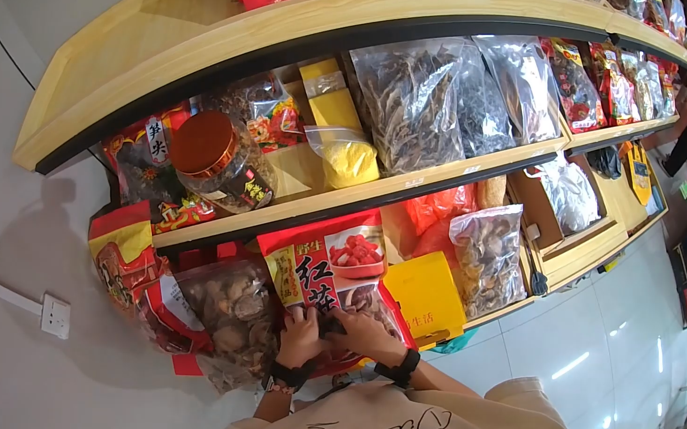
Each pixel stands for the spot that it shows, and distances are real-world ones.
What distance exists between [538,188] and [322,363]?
2.702 ft

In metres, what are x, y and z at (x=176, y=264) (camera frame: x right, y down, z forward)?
(-0.519, 0.164, 0.784)

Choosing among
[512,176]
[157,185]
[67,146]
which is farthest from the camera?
[512,176]

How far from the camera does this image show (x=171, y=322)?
523mm

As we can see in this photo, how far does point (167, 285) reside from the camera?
57.5 cm

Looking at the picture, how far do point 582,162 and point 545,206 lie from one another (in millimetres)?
308

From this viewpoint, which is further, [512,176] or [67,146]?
[512,176]

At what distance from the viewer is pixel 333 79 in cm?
57.9

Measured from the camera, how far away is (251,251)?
2.304 feet

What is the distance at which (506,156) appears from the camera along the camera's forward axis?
57.7cm

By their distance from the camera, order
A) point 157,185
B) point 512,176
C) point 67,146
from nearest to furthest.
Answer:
point 67,146 → point 157,185 → point 512,176

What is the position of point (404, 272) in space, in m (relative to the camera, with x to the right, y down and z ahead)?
(0.142, 0.134, 0.651)

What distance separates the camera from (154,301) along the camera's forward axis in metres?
0.513

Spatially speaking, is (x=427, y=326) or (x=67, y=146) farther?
(x=427, y=326)

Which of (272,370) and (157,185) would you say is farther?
(157,185)

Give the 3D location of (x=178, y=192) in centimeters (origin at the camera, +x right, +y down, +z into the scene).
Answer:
(-36.4, -4.7, 56.1)

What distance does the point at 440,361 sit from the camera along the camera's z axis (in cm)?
123.0

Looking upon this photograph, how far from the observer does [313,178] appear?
2.053 feet

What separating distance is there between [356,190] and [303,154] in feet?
0.527

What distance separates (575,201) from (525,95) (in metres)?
0.480

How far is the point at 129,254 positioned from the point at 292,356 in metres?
0.375

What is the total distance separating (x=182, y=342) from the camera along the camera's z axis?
0.503 metres

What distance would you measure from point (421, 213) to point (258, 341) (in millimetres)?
585
